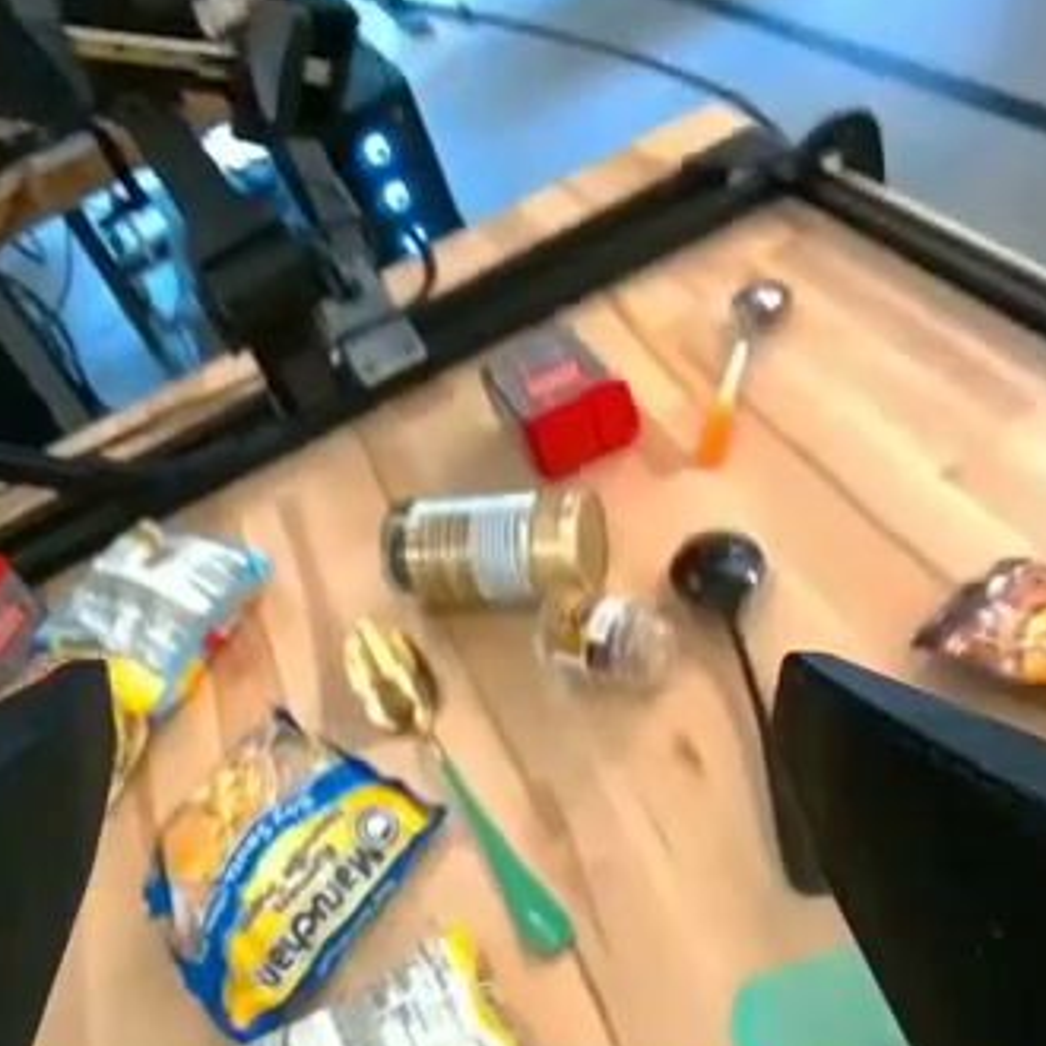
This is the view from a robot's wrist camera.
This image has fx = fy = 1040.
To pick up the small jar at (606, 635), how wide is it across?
42 millimeters

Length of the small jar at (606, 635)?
64 millimeters

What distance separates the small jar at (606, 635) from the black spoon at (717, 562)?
80 millimeters

